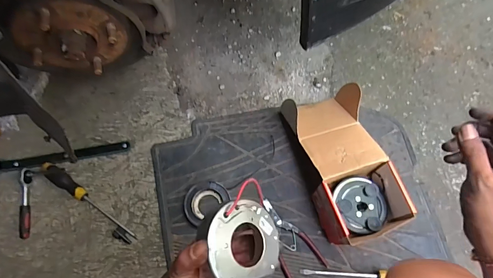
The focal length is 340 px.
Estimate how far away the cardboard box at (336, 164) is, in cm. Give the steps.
Opposite edges: (289, 99), (354, 245)
Real span parallel to the image plane ≈ 32.6 cm
Apparent span = sqrt((354 - 289)^2 + (245 - 99)^2) = 160 px
Depth = focal length * real span / apparent span = 340 * 32.6 / 160 = 69.3 cm
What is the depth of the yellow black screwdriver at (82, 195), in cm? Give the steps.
Opposite edges: (42, 164), (132, 241)
Real span parallel to the image plane ≈ 24.8 cm
Apparent span = sqrt((132 - 42)^2 + (241 - 164)^2) = 118 px
Depth = focal length * real span / apparent span = 340 * 24.8 / 118 = 71.5 cm
